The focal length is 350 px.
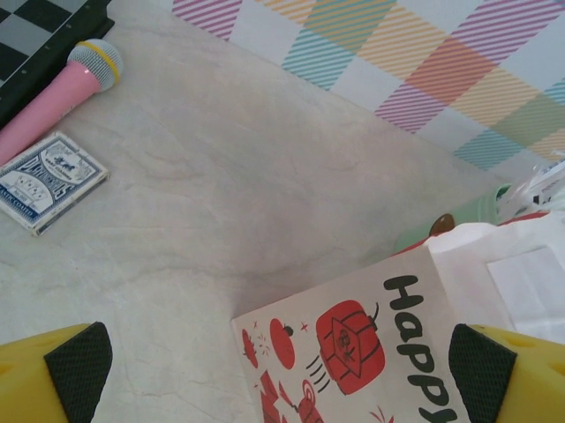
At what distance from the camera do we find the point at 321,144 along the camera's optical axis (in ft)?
1.689

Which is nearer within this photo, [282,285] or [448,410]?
[448,410]

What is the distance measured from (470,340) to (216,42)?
531 millimetres

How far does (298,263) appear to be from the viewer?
421 millimetres

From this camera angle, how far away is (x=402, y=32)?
462 mm

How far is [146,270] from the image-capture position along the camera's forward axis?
0.348 m

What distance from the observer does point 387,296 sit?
0.159 m

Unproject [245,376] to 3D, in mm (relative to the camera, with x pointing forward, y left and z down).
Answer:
(344, 32, 164)

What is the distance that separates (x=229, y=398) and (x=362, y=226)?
10.86 inches

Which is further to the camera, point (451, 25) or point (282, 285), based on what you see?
point (451, 25)

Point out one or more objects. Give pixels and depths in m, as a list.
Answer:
- pink microphone (66,88): 0.351 m

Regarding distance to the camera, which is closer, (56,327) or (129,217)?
(56,327)

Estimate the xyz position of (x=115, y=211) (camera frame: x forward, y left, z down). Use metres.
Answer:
(0.358, 0.168, -0.001)

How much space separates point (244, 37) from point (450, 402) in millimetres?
517

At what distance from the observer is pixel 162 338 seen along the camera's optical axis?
330mm

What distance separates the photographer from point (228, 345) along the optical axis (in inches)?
13.81

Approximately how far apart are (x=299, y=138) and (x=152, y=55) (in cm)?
22.7

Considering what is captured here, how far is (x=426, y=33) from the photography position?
0.456 metres
